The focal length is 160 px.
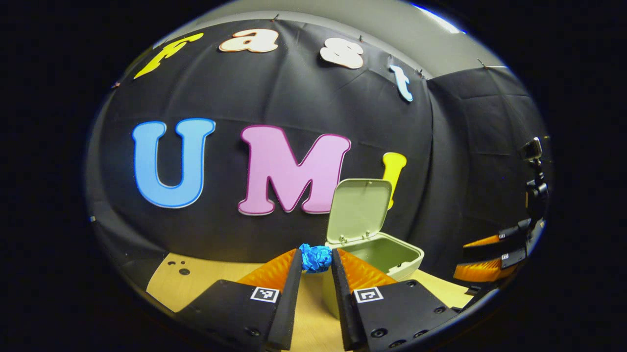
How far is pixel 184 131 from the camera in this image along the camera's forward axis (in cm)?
31.5

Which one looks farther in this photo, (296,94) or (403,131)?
(403,131)

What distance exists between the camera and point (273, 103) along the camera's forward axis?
0.413m

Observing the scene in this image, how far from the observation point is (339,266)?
3.93 inches

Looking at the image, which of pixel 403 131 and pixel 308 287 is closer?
pixel 308 287

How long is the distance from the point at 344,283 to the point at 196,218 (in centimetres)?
51.8

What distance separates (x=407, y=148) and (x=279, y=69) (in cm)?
65.6

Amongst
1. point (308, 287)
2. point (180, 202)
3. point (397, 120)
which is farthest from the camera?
point (397, 120)

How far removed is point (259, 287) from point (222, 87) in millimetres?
554

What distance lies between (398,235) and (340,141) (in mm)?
686

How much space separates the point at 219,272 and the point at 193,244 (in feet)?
0.551

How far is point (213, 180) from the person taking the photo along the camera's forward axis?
39.1 centimetres

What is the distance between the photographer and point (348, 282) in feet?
0.246

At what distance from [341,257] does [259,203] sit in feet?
1.267

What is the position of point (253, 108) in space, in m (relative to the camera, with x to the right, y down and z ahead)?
(-0.178, -0.244, 0.395)

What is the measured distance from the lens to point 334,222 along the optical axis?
0.367 meters

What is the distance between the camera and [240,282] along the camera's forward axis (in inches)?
2.63

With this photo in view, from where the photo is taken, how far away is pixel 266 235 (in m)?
0.495

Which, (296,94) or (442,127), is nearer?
(296,94)

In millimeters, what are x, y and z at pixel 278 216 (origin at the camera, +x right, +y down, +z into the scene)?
(-115, 135, 492)

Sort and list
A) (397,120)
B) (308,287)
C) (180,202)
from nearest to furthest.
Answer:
(180,202) → (308,287) → (397,120)

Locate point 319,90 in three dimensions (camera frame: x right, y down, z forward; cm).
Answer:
(1.7, -35.1, 45.6)

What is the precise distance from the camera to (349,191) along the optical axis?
0.360 m
